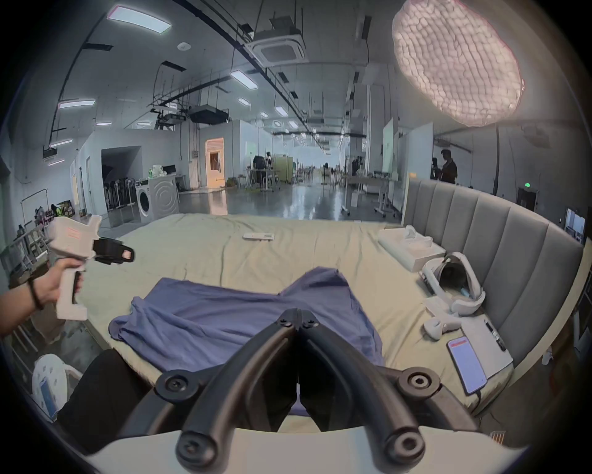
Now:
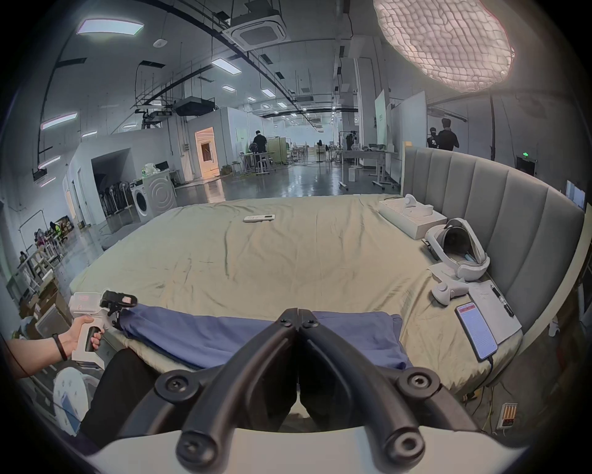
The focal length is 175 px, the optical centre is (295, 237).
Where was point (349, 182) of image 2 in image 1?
[351, 207]
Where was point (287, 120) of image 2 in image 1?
[297, 139]
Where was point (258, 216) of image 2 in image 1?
[257, 234]
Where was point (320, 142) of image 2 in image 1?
[326, 164]
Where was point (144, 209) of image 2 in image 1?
[146, 210]
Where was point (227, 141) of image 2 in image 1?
[236, 153]
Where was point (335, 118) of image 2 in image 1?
[343, 143]
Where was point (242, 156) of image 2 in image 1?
[249, 171]
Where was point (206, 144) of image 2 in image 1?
[215, 154]
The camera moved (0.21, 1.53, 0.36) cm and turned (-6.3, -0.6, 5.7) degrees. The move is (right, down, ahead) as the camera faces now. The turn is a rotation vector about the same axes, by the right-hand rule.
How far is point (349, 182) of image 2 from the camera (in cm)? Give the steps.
In image 1: (351, 207)
Lens distortion: small
Without the rotation = (351, 207) rotated by (6.3, 0.6, -5.7) degrees = (350, 181)
Shift in x = 350 - 349 = 1 px, too small to triangulate
Estimated depth ~ 364.5 cm
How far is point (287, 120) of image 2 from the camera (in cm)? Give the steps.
In image 1: (297, 139)
Lens distortion: too large to triangulate
Estimated depth ~ 608.5 cm
